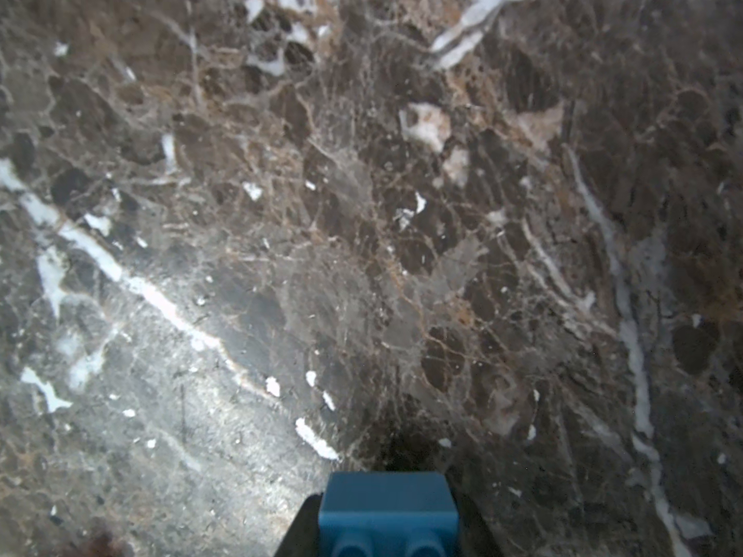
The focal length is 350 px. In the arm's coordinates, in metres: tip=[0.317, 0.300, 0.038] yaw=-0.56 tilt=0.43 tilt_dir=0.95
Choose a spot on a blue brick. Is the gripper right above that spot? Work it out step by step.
Blue brick: pixel (388, 531)
Going straight down, the gripper lands at: (384, 512)
Offset right in the picture ≈ 0.000 m
Offset up in the picture ≈ 0.006 m, ignoring height (the point only appears below the landing spot because of the viewpoint)
Picture right, in the arm's axes = (cos(yaw), sin(yaw)) = (cos(-0.56), sin(-0.56)) = (0.847, -0.531)
Picture up, in the arm's axes = (-sin(yaw), cos(yaw)) = (0.531, 0.847)
Move = offset right × picture right + offset up × picture up = 0.000 × (0.847, -0.531) + 0.006 × (0.531, 0.847) = (0.003, 0.005) m
New position = tip + move = (0.317, 0.300) + (0.003, 0.005) = (0.320, 0.305) m
Length of the move = √(0.003² + 0.005²) = 0.006 m
Lined up (within 0.02 m)? 0.006 < 0.02, so yes
